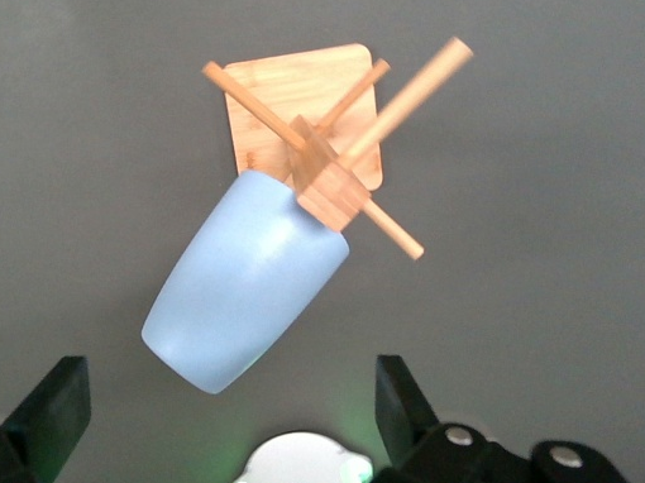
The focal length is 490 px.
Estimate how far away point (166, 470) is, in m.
0.663
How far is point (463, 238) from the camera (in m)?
0.571
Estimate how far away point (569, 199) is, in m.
0.556
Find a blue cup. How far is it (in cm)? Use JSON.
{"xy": [261, 256], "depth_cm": 24.0}
